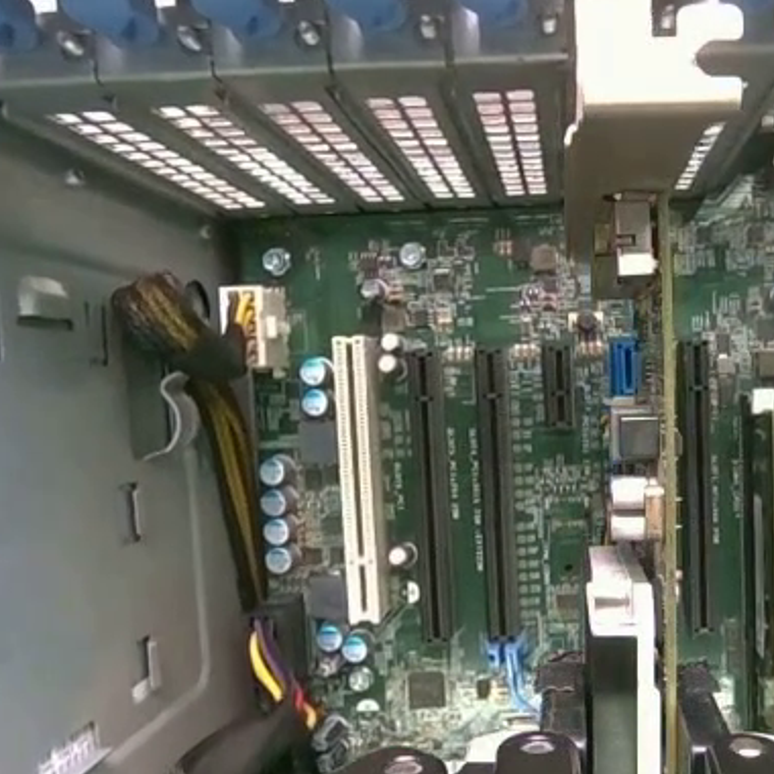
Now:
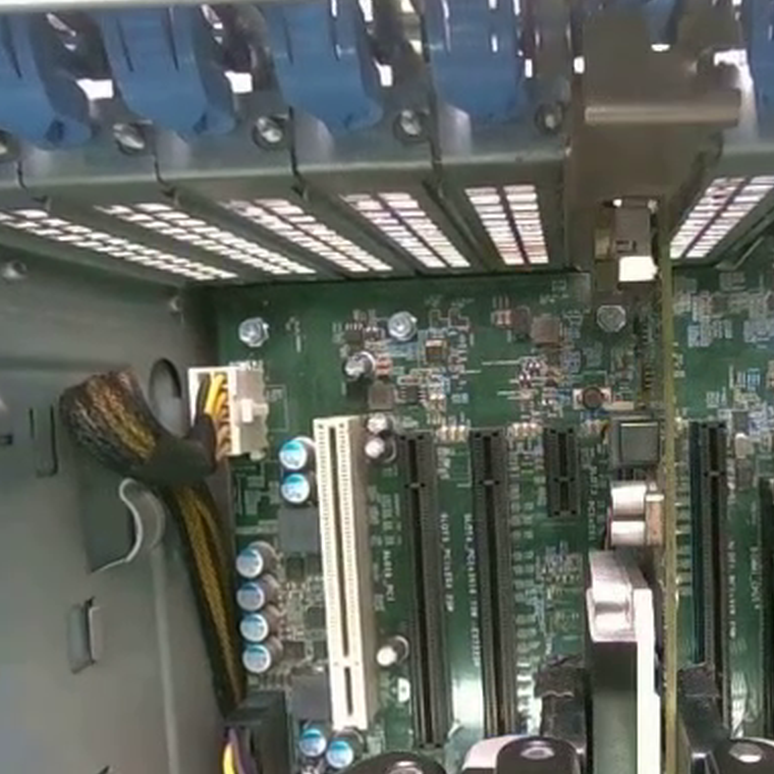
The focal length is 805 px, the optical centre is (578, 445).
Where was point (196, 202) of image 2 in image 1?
[242, 105]
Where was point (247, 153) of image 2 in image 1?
[290, 53]
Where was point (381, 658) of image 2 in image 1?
[393, 558]
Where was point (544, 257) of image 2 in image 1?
[542, 185]
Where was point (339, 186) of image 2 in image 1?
[365, 89]
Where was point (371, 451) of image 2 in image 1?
[384, 366]
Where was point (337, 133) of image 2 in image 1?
[367, 33]
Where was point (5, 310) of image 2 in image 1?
[66, 212]
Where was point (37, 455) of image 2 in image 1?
[92, 344]
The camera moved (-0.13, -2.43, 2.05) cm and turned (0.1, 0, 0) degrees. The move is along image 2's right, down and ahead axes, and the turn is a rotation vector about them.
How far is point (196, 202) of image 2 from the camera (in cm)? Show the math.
Same point in image 1: (242, 105)
Lens distortion: small
Without the rotation = (242, 105) rotated by (-0.1, 0, 0) degrees = (242, 107)
Disparity in y = 107 − 202 = -95 px
Pixels from centre = 107 − 445 = -338 px
Depth = (focal length × move down − pixels from centre × move ahead) ÷ disparity = (805 × (-2.43) − (-338) × 2.05) ÷ (-95) = (-1956.15 − (-692.9)) ÷ (-95) = -1263.25 ÷ (-95) = 13.3 cm
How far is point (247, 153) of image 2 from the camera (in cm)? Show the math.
Same point in image 1: (290, 53)
Lens distortion: small
Without the rotation = (290, 53) rotated by (-0.1, 0, 0) degrees = (290, 55)
Disparity in y = 55 − 153 = -98 px
Pixels from centre = 55 − 445 = -390 px
Depth = (focal length × move down − pixels from centre × move ahead) ÷ disparity = (805 × (-2.43) − (-390) × 2.05) ÷ (-98) = (-1956.15 − (-799.5)) ÷ (-98) = -1156.65 ÷ (-98) = 11.8 cm
